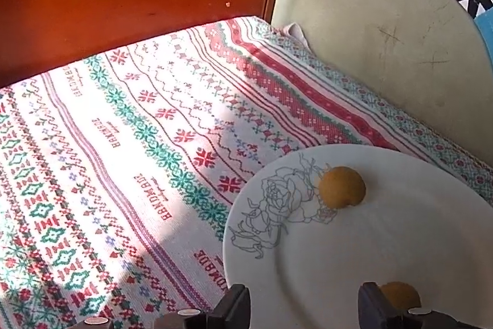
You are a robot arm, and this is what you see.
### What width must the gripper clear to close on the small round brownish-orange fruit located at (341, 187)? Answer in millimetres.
30 mm

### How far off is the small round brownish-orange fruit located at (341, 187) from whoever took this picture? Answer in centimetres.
27.1 cm

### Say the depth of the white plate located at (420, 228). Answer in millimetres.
281 mm

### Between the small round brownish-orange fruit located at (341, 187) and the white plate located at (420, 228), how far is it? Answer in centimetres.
6.3 cm

